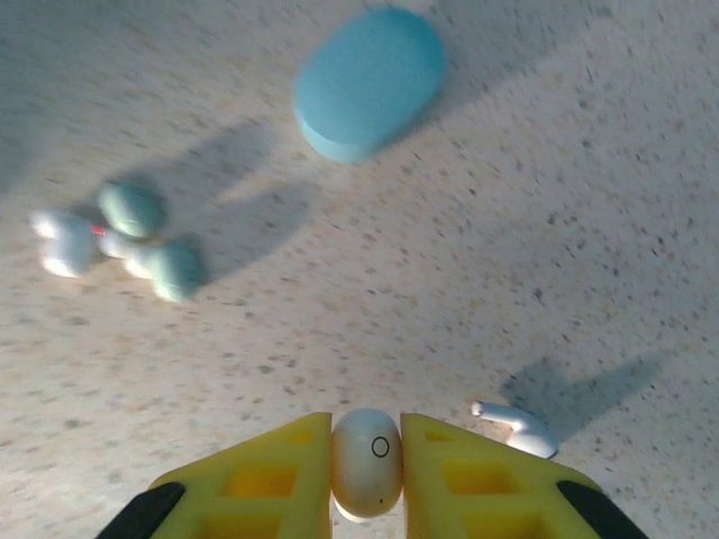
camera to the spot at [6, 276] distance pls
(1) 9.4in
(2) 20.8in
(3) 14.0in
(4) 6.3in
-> 4
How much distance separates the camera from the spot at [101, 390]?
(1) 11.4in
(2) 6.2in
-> 2
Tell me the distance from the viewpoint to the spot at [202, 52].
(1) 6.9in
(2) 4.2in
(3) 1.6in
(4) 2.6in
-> 1
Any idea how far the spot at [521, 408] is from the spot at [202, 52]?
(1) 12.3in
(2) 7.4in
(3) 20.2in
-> 2
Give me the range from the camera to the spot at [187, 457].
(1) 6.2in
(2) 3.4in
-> 1
